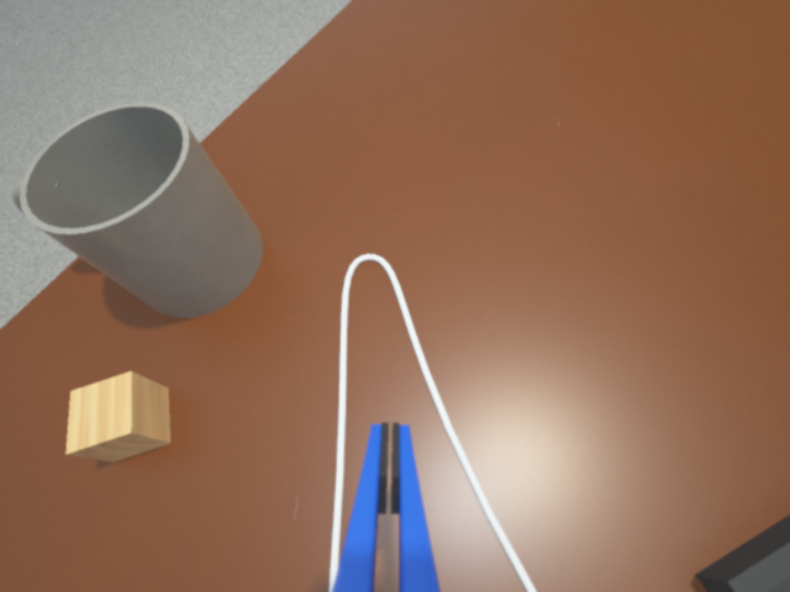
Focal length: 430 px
<question>Can you confirm the jaws are lined up with the mug to within 5 cm? (yes/no)</question>
<answer>No.</answer>
<question>is the cube more right than the gripper fingers
(yes/no)</question>
<answer>No.</answer>
<question>Is the spot at pixel column 70, row 461 left or right of the gripper, and by how much, in cm?</question>
<answer>left 17.3</answer>
<question>Figure out the distance from the fingertips to the spot at pixel column 93, row 195. Measure in cm. Number only.</question>
<answer>22.9</answer>
<question>Up or down relative to the camera picture to get the arm pointing at the spot at pixel column 646, row 94?</question>
<answer>up</answer>
<question>Q: lateral offset of the spot at pixel column 646, row 94 from the end effector's fingertips. Measure in cm.</question>
<answer>right 17.5</answer>
